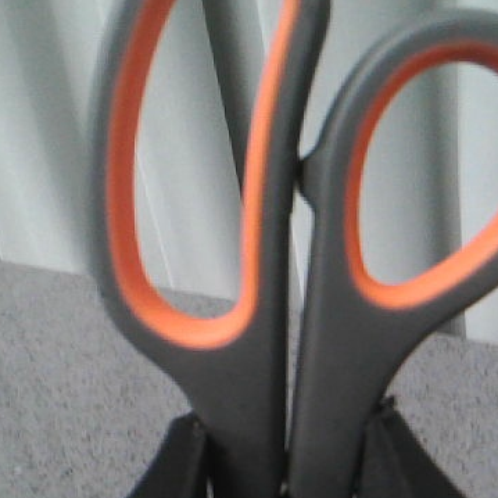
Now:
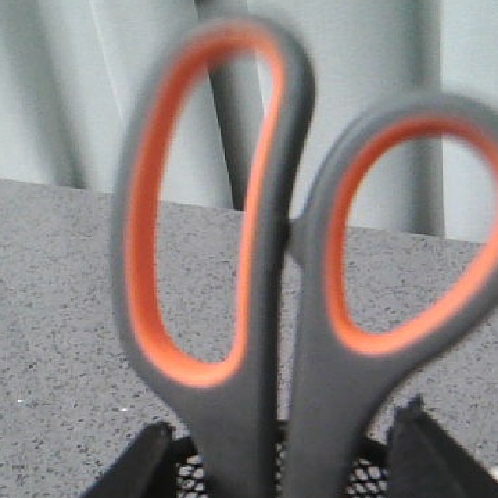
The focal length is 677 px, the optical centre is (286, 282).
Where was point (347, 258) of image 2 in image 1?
hidden
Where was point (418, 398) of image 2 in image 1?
out of view
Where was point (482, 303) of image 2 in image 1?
moved
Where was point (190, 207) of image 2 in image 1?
[218, 300]
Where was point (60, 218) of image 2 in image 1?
[92, 310]
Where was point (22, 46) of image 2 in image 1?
[61, 146]
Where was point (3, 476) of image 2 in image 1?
out of view
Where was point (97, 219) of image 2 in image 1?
hidden
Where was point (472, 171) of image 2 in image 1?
hidden
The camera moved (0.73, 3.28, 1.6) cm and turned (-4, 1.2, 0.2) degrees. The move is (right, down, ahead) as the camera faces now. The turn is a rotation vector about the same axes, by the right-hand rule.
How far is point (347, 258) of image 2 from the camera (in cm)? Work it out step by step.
Same point in image 1: hidden, so can't triangulate
Depth ≈ 41.9 cm
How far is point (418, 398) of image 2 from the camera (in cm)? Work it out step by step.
Same point in image 1: out of view, so can't triangulate
Depth ≈ 29.1 cm
